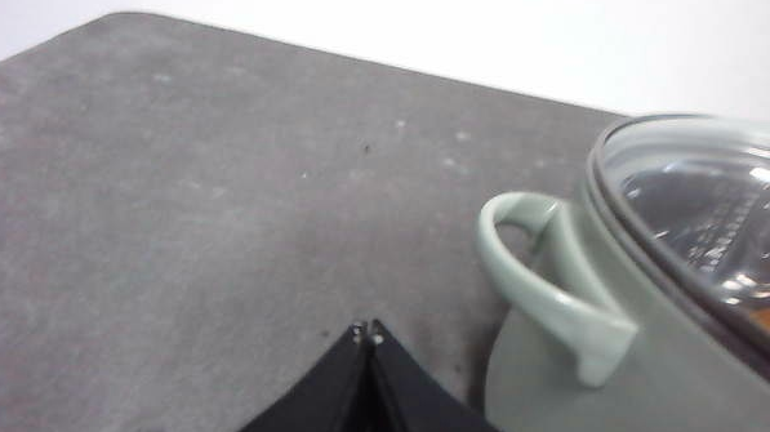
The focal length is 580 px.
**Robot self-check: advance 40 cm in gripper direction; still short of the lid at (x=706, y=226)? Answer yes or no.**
No

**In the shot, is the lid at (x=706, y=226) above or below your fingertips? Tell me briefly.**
In the shot, the lid at (x=706, y=226) is above the fingertips.

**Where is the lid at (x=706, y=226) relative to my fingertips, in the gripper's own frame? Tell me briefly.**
It's 16 cm right, 3 cm down and 15 cm forward.

